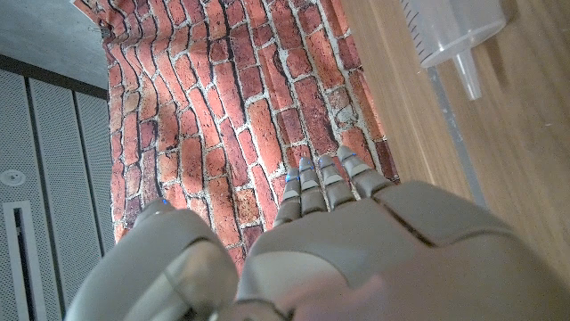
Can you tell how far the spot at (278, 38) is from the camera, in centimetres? Approximately 57.5 centimetres
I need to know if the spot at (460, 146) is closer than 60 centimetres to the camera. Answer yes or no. Yes
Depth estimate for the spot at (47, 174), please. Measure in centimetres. Approximately 110.6 centimetres
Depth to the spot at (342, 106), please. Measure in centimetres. Approximately 50.3 centimetres
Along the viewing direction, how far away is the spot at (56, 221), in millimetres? Approximately 1074 millimetres
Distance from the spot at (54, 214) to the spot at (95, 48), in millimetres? Approximately 906 millimetres
